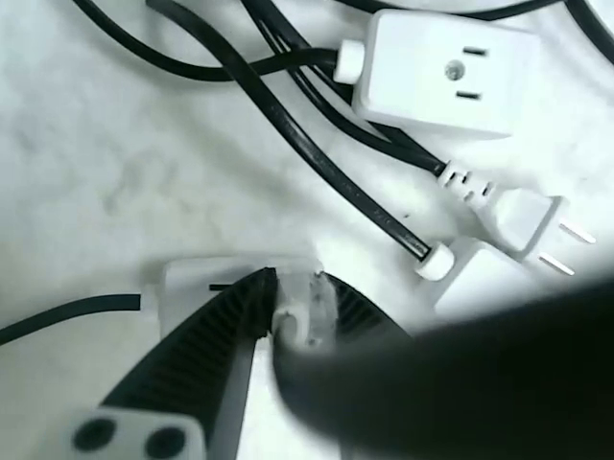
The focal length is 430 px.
Operator: Tell me the distance from the viewpoint to the flat white block @ (x=193, y=278).
Robot: ~130 millimetres
Operator: Find the distance between pixel (x=216, y=74) and the camera.
Robot: ~115 millimetres
Operator: Work out how far pixel (x=145, y=74) is from the camera's viewpoint.
Robot: ~118 millimetres
Operator: Estimate the distance from the camera to pixel (x=273, y=78).
Robot: ~119 millimetres
Operator: How far is pixel (x=231, y=271) from me, looking through this camera?
Robot: ~130 millimetres
Operator: At what distance from the camera does pixel (x=190, y=88) appear?
Robot: ~119 millimetres
Operator: Estimate the camera's range to pixel (x=113, y=293).
Robot: ~131 millimetres
Operator: How far is pixel (x=327, y=117) from where the picture was taken?
Robot: ~120 millimetres
